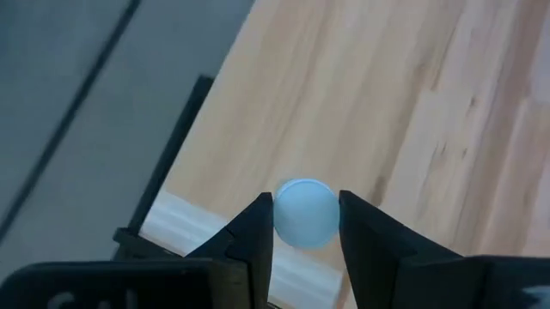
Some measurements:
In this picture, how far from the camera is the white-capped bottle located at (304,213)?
10.4 centimetres
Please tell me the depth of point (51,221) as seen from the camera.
139.6 centimetres
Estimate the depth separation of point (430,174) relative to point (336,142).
11.8 centimetres
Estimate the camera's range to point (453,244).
35.5 centimetres
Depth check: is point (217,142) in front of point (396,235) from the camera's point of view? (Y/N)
N
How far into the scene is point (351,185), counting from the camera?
25.1 centimetres
